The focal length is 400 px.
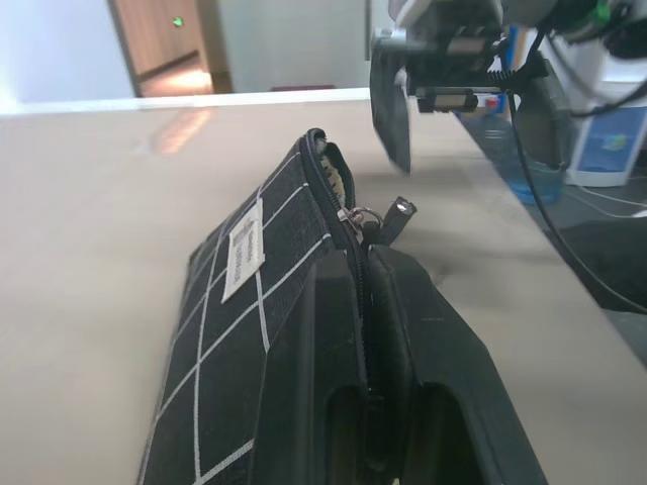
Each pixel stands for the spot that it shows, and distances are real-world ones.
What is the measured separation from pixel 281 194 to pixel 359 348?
116 millimetres

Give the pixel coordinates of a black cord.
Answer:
(389, 217)

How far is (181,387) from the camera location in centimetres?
15.4

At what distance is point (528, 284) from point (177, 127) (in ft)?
1.687

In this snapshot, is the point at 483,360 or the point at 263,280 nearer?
the point at 483,360

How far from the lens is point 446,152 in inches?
16.87

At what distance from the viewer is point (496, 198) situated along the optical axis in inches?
13.20

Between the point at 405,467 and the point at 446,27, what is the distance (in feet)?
0.710

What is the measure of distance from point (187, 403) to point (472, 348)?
0.378ft

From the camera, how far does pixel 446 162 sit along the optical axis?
0.407 m

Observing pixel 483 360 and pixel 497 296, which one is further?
pixel 497 296

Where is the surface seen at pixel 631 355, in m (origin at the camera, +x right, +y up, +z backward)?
(0.150, -0.055, -0.193)

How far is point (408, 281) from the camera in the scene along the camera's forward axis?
74 millimetres

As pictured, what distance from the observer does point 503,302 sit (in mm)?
230

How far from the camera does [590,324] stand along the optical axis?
0.211m

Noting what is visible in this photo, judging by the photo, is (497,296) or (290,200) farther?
(497,296)

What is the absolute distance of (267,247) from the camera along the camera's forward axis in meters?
0.154

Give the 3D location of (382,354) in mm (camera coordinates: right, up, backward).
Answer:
(10, -19, -68)
